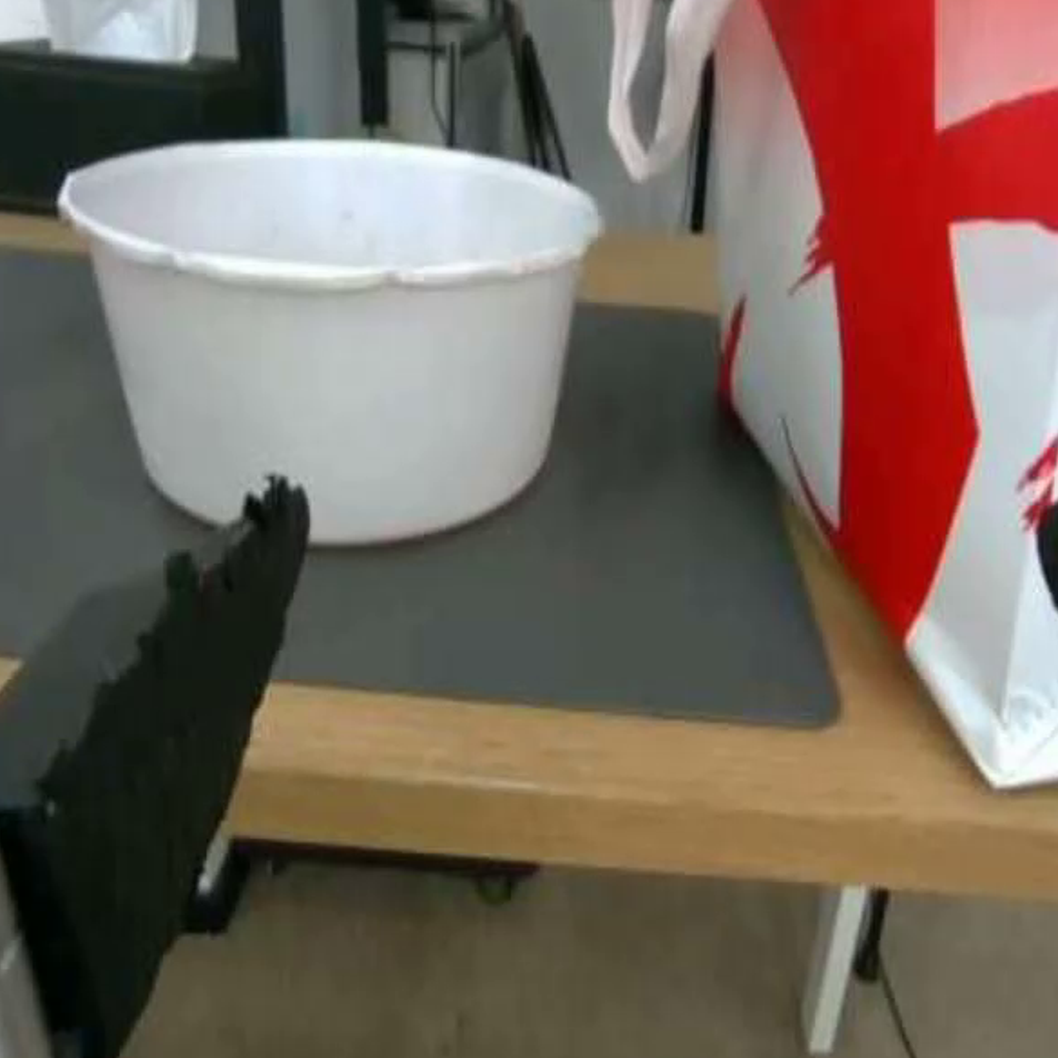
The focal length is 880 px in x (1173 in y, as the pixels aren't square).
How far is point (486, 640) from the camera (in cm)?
32.4
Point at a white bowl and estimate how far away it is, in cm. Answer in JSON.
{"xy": [341, 317], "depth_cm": 30.5}
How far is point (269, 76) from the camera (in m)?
0.963
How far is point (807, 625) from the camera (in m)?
0.347
